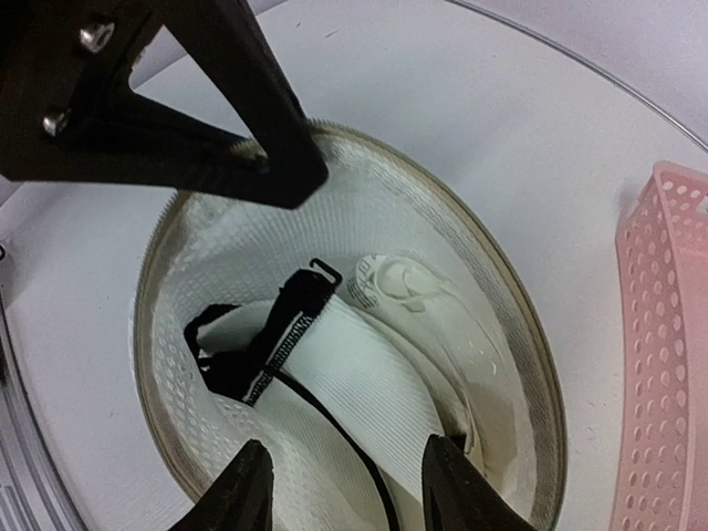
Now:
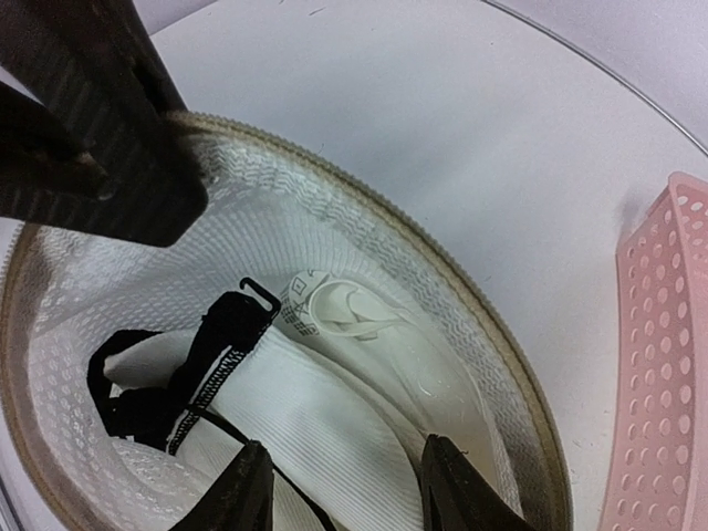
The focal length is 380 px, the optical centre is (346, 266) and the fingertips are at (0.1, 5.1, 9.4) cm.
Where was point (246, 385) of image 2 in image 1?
[312, 348]
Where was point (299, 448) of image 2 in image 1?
[353, 404]
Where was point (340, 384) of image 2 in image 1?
[389, 347]
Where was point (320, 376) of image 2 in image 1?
[373, 340]
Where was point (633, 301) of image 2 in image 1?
[631, 276]
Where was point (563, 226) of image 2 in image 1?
[567, 215]
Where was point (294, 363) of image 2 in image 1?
[353, 327]
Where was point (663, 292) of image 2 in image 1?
[655, 265]
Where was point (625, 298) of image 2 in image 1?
[625, 274]
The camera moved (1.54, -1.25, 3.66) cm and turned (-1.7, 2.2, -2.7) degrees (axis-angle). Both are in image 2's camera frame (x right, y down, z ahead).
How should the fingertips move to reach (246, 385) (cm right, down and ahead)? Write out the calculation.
In image 1: (312, 348)
Lens distortion: too large to triangulate
Estimated depth ≈ 13.4 cm
Right of the camera ≈ -3.7 cm
Down from the camera ≈ 4.4 cm
From the fingertips = (right, down, depth) − fingertips = (-3.7, 4.4, 13.4) − (0.1, 5.1, 9.4) = (-3.8, -0.7, 4.0) cm
If I closed now, would that point be between the fingertips? no
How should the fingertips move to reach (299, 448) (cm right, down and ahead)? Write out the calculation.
In image 1: (353, 404)
Lens distortion: too large to triangulate
Estimated depth ≈ 12.7 cm
Right of the camera ≈ -1.7 cm
Down from the camera ≈ 6.6 cm
From the fingertips = (right, down, depth) − fingertips = (-1.7, 6.6, 12.7) − (0.1, 5.1, 9.4) = (-1.8, 1.5, 3.3) cm
If I closed now, would that point be between the fingertips? no
